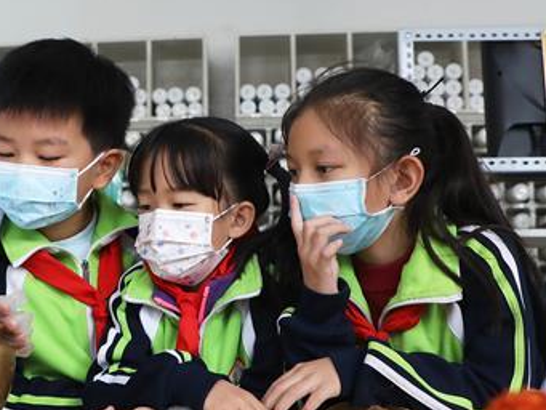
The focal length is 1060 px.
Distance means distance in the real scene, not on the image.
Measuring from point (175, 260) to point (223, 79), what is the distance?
3.04 m

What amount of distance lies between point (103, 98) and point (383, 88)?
513 millimetres

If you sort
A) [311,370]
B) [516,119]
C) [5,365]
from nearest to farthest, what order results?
[5,365] → [311,370] → [516,119]

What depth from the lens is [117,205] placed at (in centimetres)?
204

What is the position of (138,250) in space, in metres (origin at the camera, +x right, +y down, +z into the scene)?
(-0.24, 0.08, 1.87)

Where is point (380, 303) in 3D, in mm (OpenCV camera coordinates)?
(189, 178, 1961)

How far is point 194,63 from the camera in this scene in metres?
4.73

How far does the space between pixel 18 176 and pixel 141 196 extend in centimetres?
23

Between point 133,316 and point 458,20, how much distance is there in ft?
10.9

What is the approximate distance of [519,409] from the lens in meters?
0.64

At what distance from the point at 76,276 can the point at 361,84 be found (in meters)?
0.63

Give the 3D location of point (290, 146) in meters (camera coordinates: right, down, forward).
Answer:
(0.03, -0.11, 1.96)

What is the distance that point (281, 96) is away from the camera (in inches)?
174

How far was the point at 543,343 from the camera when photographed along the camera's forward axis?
1.98 metres

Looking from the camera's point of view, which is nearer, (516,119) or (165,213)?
(165,213)

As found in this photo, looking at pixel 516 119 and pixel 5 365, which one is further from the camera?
pixel 516 119

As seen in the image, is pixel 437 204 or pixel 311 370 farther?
pixel 437 204

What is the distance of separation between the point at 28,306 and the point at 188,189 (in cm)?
36

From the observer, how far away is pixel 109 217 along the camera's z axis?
201 cm

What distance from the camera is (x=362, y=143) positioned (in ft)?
6.28

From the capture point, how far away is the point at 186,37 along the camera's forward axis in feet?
14.9

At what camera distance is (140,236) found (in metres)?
1.87

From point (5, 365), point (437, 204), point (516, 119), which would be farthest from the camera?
point (516, 119)
